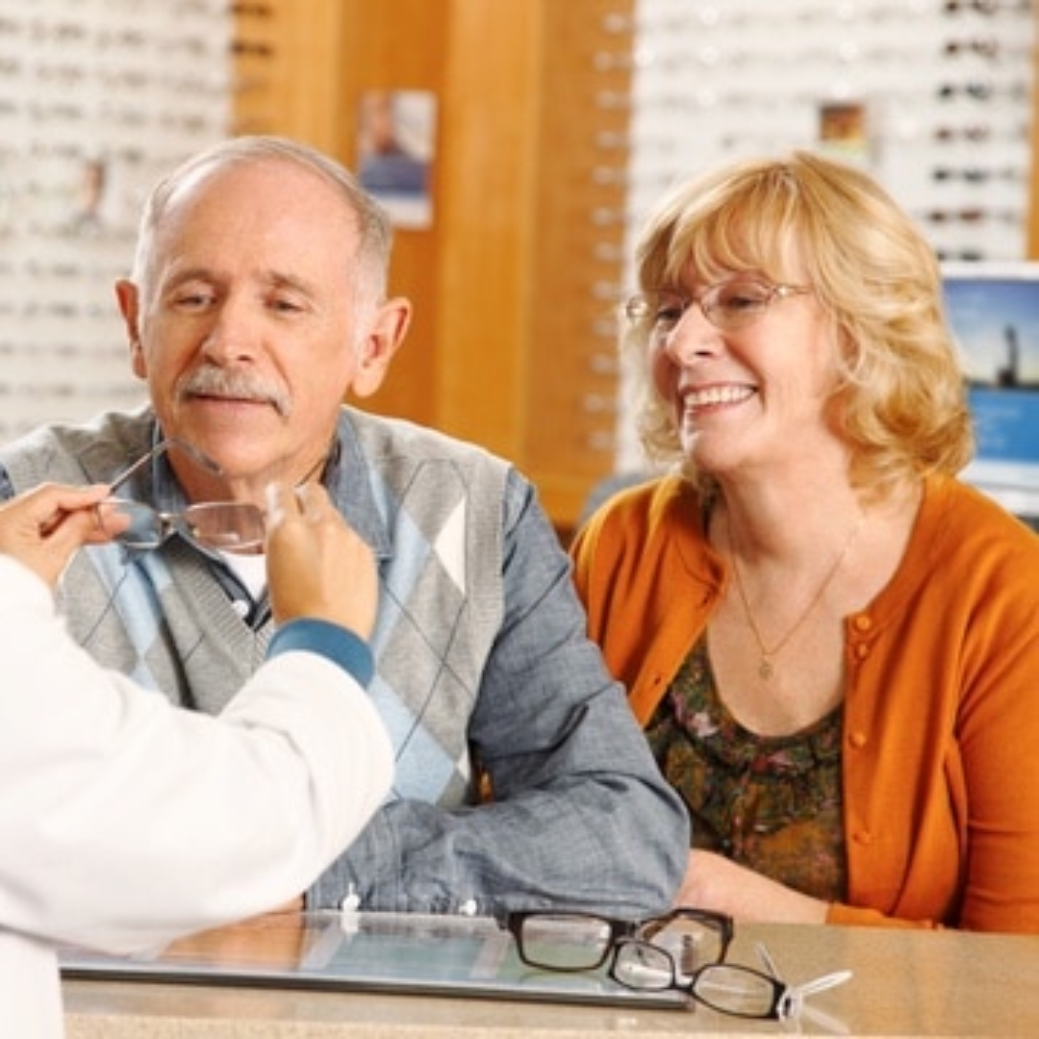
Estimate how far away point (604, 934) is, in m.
2.145
